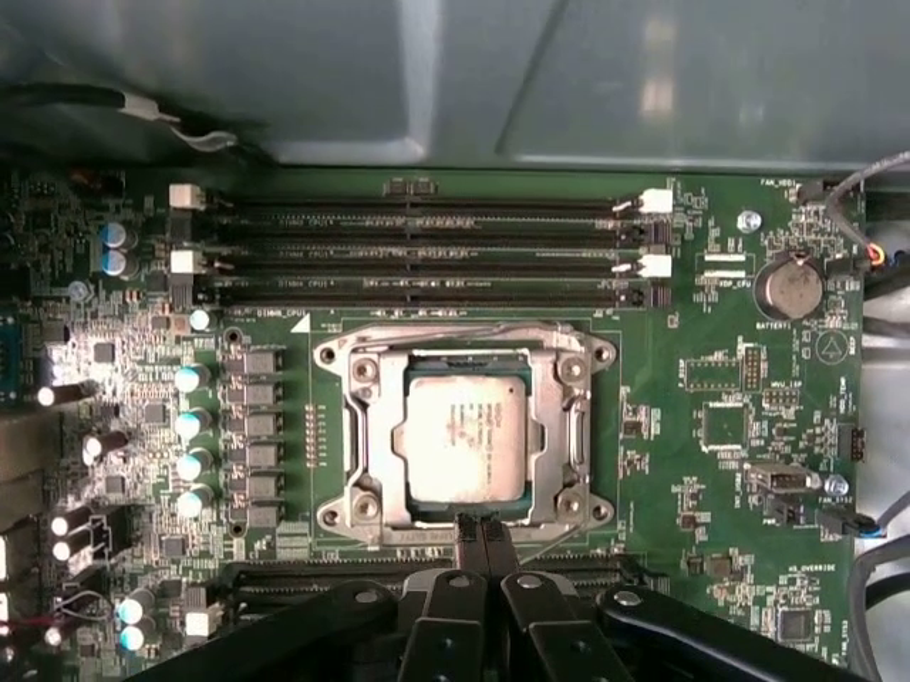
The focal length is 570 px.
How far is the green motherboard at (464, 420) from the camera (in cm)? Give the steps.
Real span ≈ 28.3 cm
Endpoints: (65, 425), (857, 417)
Span in pixels = √((857 − 65)² + (425 − 417)²) = 792 px
Depth = focal length × real span / span in pixels = 570 × 28.3 / 792 = 20.4 cm
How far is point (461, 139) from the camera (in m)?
0.169
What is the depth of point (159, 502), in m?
0.195
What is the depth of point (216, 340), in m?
0.193
